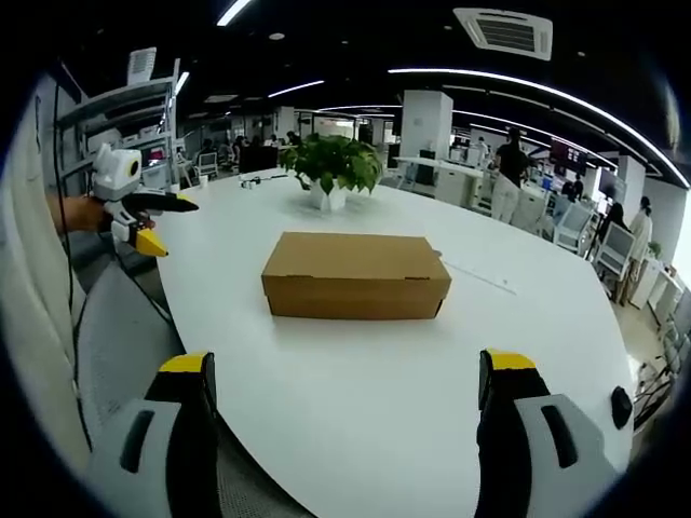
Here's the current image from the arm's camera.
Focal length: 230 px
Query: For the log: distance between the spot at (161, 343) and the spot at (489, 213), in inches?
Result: 126.7 in
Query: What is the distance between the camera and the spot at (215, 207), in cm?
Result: 89.7 cm
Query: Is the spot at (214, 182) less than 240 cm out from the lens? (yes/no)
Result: yes
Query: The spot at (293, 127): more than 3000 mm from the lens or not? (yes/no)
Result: yes
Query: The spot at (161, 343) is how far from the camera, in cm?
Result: 27.6 cm
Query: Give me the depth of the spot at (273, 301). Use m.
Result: 0.356 m
